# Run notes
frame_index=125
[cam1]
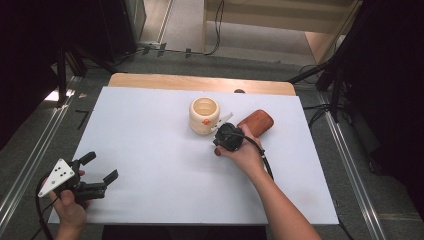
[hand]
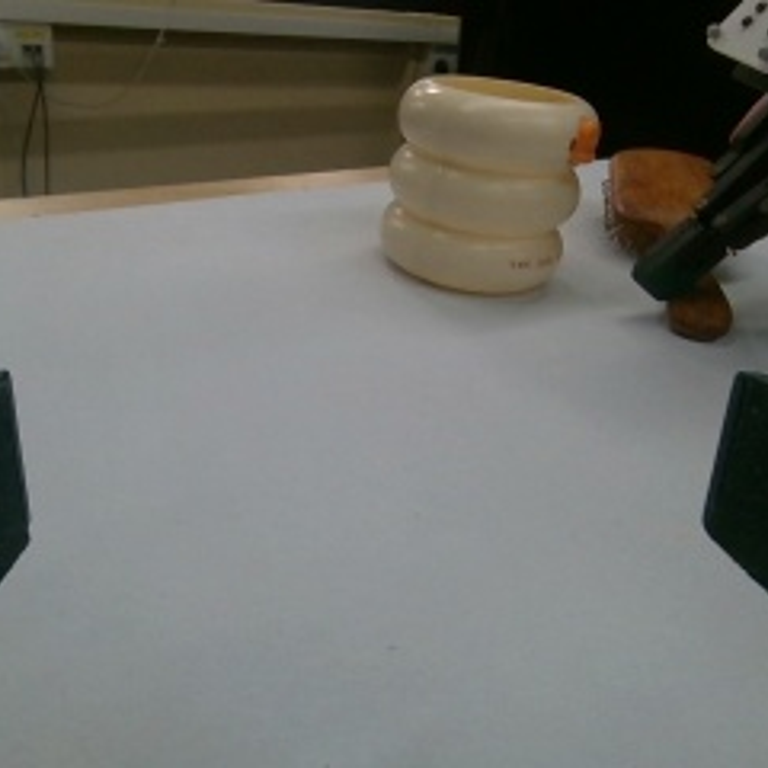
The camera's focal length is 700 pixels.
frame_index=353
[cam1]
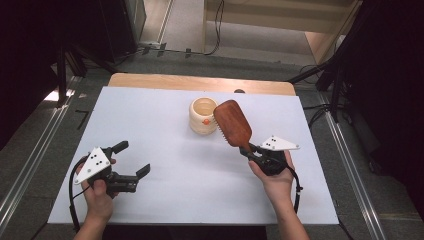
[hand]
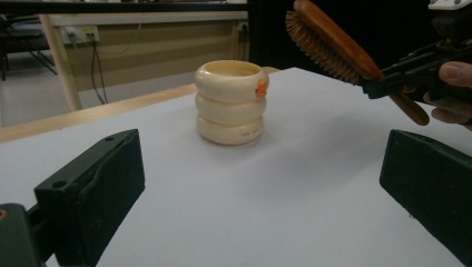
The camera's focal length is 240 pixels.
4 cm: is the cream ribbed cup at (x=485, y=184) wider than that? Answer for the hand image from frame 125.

Yes.

